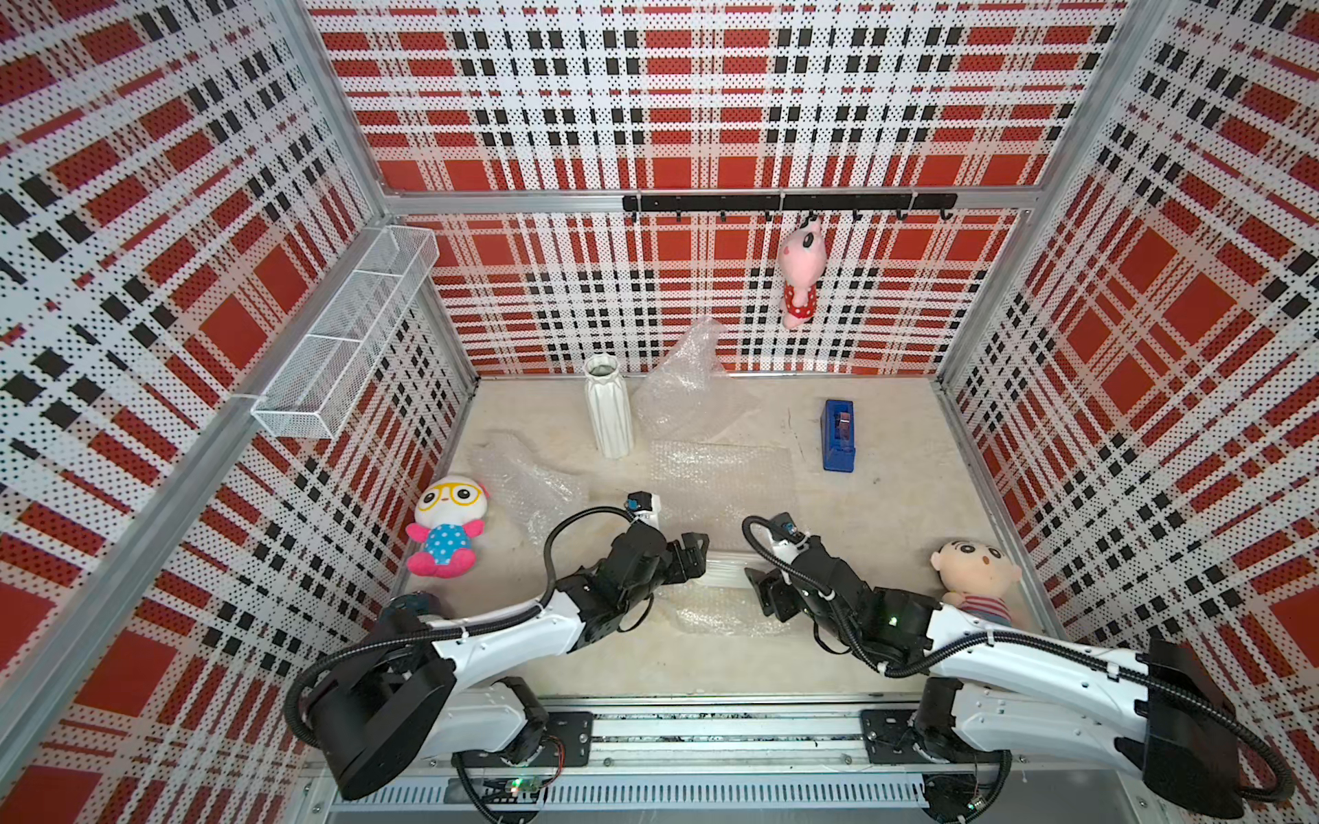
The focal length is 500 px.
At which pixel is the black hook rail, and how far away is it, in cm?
(679, 203), 89.8 cm
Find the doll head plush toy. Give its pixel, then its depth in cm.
(977, 579), 84.1 cm
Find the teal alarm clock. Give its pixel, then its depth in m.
(422, 602), 0.805 m
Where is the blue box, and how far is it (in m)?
(839, 454), 1.025 m
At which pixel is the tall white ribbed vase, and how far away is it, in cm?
(609, 408), 96.8 cm
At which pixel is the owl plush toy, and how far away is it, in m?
(451, 510), 0.927 m
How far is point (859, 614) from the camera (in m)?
0.587
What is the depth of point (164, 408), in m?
0.547
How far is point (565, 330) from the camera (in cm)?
118.1
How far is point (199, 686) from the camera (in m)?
0.583
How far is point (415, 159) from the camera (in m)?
0.869
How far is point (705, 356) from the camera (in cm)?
118.4
